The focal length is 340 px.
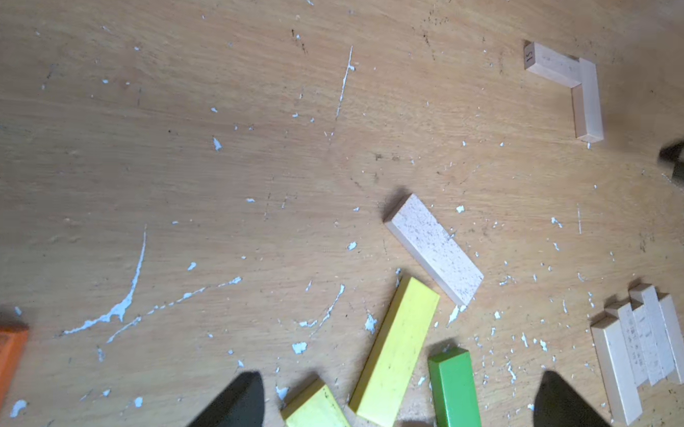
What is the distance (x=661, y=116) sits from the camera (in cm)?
43.2

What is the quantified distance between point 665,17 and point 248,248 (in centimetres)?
71.5

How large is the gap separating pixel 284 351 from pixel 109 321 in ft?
0.305

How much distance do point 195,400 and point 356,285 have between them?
0.110m

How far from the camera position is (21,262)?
19.2 cm

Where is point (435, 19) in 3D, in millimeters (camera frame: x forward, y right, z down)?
(302, 89, -169)

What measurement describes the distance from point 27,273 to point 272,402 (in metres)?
0.139

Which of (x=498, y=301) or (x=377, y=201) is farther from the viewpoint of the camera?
(x=498, y=301)

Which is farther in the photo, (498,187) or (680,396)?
(680,396)

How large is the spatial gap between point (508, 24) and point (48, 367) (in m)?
0.435

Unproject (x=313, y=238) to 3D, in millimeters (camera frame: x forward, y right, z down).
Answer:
(241, -17, 16)

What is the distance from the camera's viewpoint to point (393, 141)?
271mm

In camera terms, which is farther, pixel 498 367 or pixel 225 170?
pixel 498 367

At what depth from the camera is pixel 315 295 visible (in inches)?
9.32

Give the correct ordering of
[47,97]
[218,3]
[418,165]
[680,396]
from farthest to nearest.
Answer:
[680,396]
[418,165]
[218,3]
[47,97]

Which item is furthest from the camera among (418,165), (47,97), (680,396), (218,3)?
(680,396)

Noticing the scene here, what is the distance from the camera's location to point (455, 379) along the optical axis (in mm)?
249

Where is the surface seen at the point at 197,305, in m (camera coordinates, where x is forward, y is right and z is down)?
(0.214, -0.080, 0.049)

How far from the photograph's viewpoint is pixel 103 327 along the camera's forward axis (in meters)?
0.199

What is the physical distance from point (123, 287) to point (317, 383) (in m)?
0.121

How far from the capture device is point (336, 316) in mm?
240

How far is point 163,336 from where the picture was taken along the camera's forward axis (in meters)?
0.207

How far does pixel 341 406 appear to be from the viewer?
0.234 metres
